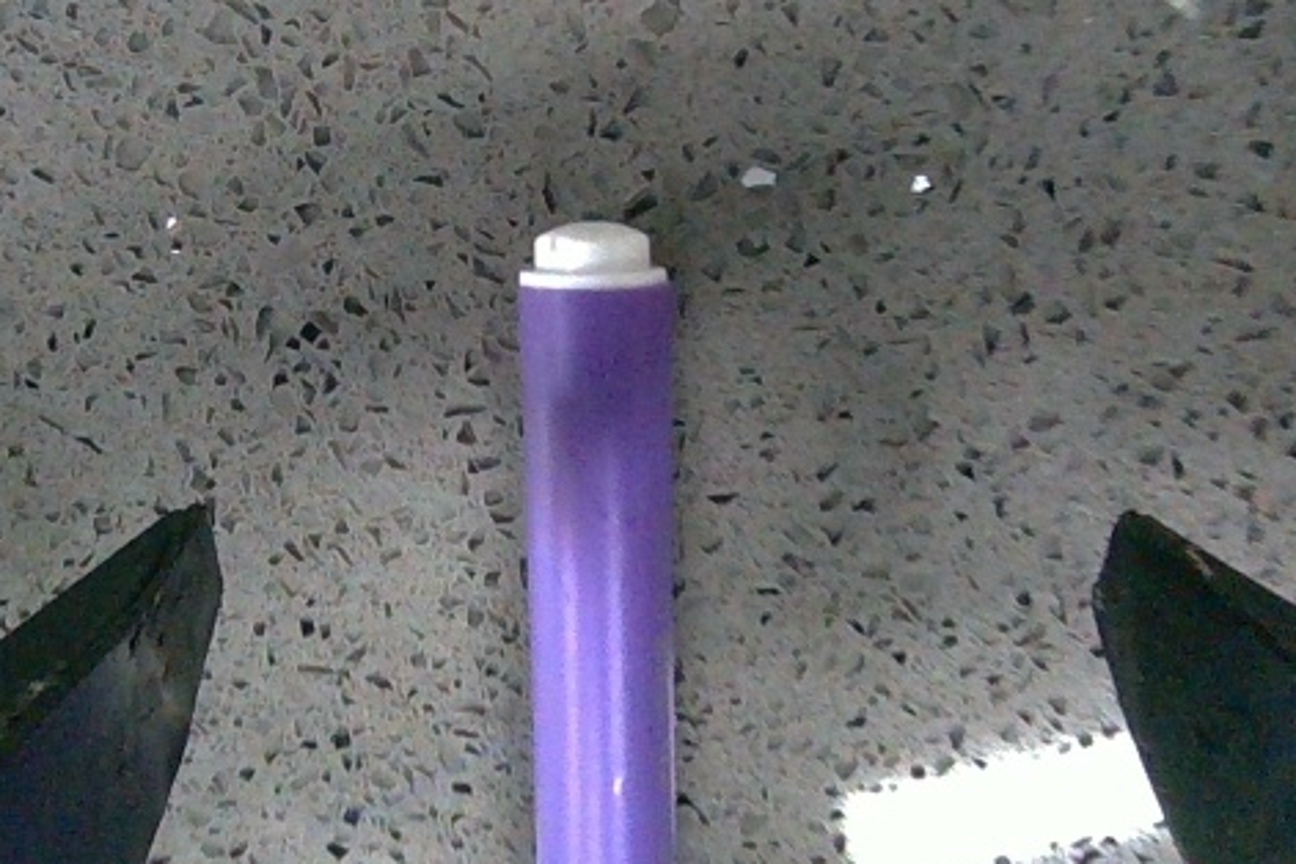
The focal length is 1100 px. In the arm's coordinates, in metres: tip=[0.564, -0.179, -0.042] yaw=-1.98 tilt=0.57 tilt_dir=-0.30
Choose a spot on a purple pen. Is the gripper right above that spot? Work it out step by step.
Purple pen: at (595, 306)
Where the gripper would land: (635, 534)
Error right in the picture: about -0.005 m
Error up in the picture: about 0.023 m
Picture right, in the arm's axes = (cos(yaw), sin(yaw)) = (cos(-1.98), sin(-1.98)) = (-0.398, -0.917)
Picture up, in the arm's axes = (-sin(yaw), cos(yaw)) = (0.917, -0.398)
Move = error right * picture right + error up * picture up = -0.005 * (-0.398, -0.917) + 0.023 * (0.917, -0.398) = (0.023, -0.005) m
Goal = tip + move = (0.564, -0.179) + (0.023, -0.005) = (0.587, -0.184) m
Length of the move = sqrt(0.023^2 + (-0.005)^2) = 0.024 m
Lined up (within 0.02 m)? 0.024 >= 0.02, so no
